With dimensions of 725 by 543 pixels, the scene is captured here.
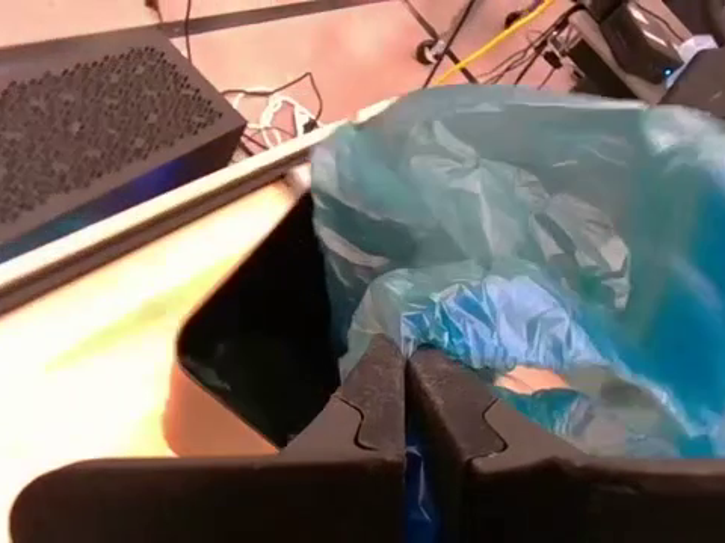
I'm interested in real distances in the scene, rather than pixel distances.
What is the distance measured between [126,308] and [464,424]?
1.553 ft

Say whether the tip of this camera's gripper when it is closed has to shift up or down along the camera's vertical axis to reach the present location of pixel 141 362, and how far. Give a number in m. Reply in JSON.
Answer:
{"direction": "down", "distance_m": 0.066}

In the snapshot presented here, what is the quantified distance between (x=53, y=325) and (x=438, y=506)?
0.46 meters

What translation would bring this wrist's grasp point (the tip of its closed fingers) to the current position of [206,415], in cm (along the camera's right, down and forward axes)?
(-10.1, 6.4, 17.4)

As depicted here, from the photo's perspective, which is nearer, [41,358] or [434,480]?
[434,480]

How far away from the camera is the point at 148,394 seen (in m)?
0.45

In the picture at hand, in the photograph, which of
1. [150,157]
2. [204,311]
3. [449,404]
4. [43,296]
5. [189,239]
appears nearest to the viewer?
[449,404]

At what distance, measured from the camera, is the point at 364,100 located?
2.16m

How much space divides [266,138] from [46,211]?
109.2 centimetres

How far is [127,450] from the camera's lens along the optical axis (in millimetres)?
419

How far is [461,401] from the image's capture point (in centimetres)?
7.4

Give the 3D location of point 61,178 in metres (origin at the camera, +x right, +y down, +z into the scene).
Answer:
(-0.433, -0.134, 0.700)

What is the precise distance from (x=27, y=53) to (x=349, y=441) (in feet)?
5.84

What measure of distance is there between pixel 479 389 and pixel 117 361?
448mm

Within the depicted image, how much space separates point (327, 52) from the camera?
86.90 inches

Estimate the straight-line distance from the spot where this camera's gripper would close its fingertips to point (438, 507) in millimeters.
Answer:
37

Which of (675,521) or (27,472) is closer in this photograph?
(675,521)

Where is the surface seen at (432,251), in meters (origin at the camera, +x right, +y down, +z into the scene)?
(0.019, -0.006, 0.133)

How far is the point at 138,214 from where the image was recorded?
515 mm

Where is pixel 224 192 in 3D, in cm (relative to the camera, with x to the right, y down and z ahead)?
(-16.4, -9.4, 58.2)

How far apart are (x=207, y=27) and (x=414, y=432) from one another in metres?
2.13

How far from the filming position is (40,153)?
70.2cm

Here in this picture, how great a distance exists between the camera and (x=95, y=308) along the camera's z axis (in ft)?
1.50

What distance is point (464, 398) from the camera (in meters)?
0.07

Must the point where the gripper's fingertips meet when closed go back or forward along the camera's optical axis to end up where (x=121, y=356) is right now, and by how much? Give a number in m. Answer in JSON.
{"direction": "forward", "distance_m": 0.342}

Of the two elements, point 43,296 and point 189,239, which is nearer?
point 43,296

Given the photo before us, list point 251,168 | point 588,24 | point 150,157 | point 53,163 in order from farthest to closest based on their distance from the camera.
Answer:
point 588,24
point 150,157
point 53,163
point 251,168
